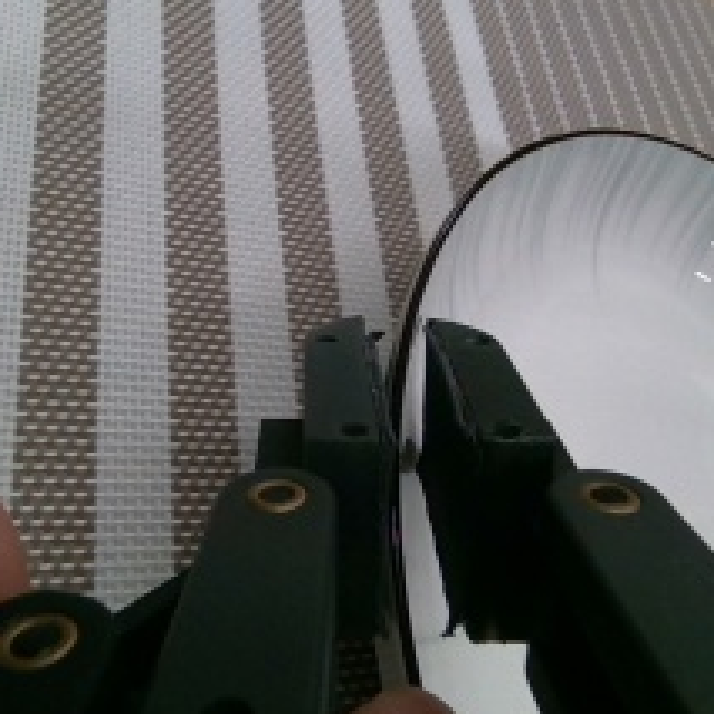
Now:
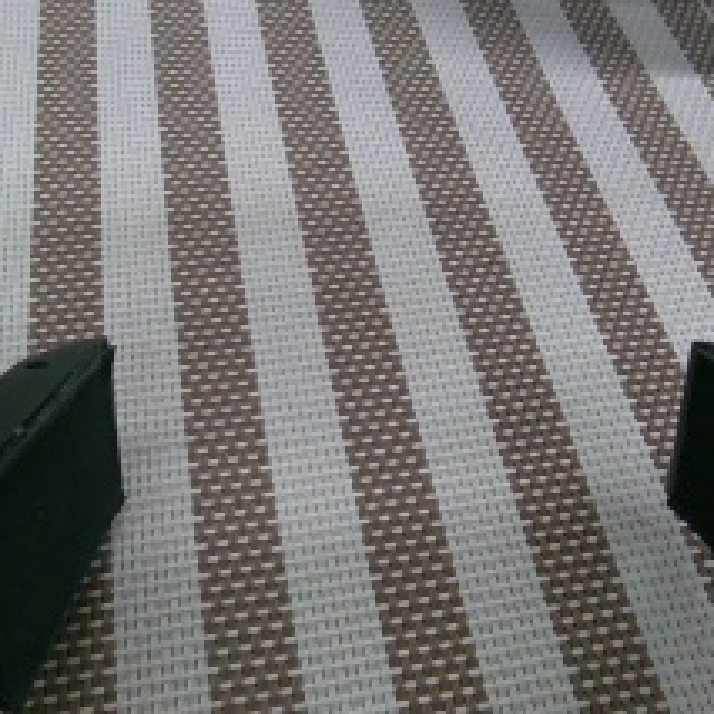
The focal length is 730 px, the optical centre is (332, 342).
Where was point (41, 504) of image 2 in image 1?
on the gripper
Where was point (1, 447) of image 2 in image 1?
on the gripper
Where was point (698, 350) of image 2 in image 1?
on the gripper
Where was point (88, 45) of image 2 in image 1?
out of view
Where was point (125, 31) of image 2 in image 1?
out of view
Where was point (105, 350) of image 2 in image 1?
on the gripper
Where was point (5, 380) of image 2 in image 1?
on the gripper
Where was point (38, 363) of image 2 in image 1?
on the gripper
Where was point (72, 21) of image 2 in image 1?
out of view
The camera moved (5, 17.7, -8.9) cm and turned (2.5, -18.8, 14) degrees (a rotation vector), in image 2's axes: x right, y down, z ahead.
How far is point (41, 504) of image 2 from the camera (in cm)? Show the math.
Same point in image 1: it moves with the camera, so can't triangulate
Depth by eye ≈ 7.0 cm
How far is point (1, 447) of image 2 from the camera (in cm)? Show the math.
Same point in image 1: it moves with the camera, so can't triangulate
Depth by eye ≈ 6.6 cm
